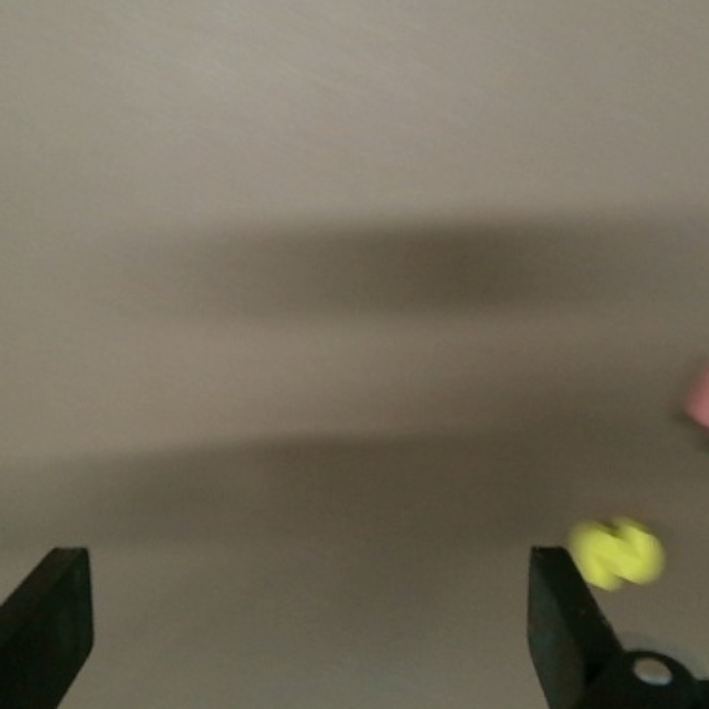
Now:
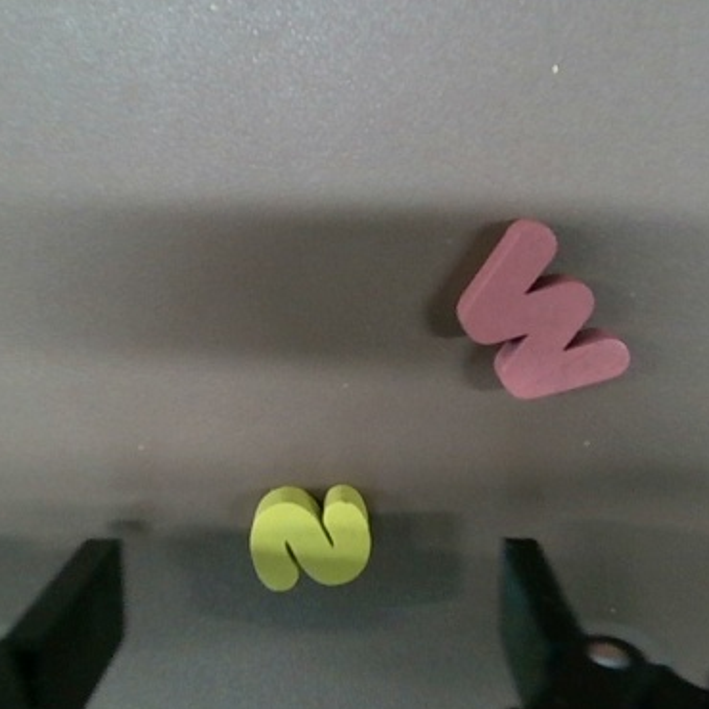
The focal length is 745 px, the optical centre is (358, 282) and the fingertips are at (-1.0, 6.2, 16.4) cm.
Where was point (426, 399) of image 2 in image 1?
[674, 461]
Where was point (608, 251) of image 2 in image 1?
out of view
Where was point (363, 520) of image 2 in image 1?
[654, 546]
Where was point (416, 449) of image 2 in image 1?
[672, 492]
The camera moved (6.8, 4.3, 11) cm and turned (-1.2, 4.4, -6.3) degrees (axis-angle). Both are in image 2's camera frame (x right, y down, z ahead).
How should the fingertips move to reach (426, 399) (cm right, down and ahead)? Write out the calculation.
Match in image 1: (674, 461)
Lens distortion: small
With the camera's turn undone = (674, 461) rotated by (1.2, -4.4, 6.3) degrees = (587, 469)
Parallax in x = 587 - 426 = 161 px
Pixels from centre = 587 - 358 = 229 px
Depth = (focal length * move right - pixels from centre * move ahead) / parallax = (745 * 6.8 - 229 * 11) / 161 = (5066 - 2519) / 161 = 2547 / 161 = 15.8 cm
Right of the camera = (x - centre x) * depth / focal length = (426 - 358) * 15.8 / 745 = 1.4 cm
Down from the camera = (y - centre y) * depth / focal length = (399 - 282) * 15.8 / 745 = 2.5 cm
From the fingertips = (right, down, depth) - fingertips = (1.4, 2.5, 15.8) - (-1.0, 6.2, 16.4) = (2.4, -3.7, -0.6) cm
Between the fingers? no
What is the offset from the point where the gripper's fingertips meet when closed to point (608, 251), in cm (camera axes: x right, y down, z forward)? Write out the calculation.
Match in image 1: out of view, so can't triangulate
Depth by eye ~ 14.7 cm
Right of the camera = (x - centre x) * depth / focal length = (608 - 358) * 14.7 / 745 = 4.9 cm
Down from the camera = (y - centre y) * depth / focal length = (251 - 282) * 14.7 / 745 = -0.6 cm
From the fingertips = (right, down, depth) - fingertips = (4.9, -0.6, 14.7) - (-1.0, 6.2, 16.4) = (5.9, -6.8, -1.7) cm
Between the fingers? no
